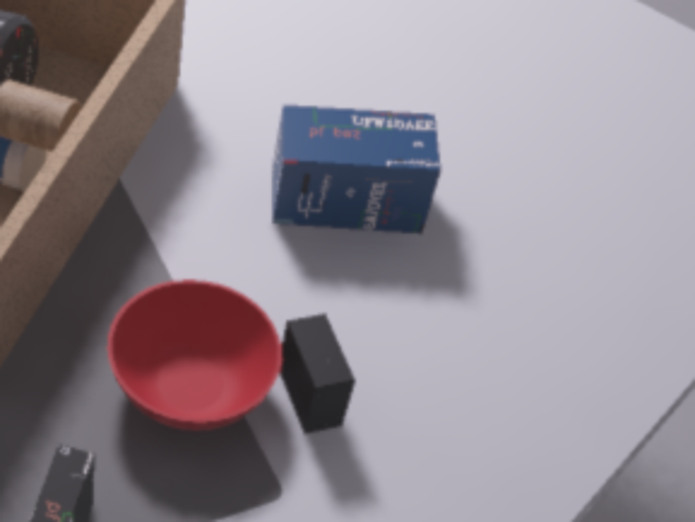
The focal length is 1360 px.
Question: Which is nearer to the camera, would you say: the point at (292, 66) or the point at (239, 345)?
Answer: The point at (239, 345).

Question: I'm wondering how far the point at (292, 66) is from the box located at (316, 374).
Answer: 0.392 metres.

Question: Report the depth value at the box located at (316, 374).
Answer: 0.985 metres.

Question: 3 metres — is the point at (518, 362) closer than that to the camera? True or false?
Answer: True.

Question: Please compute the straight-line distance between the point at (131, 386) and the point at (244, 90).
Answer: 0.354 metres.

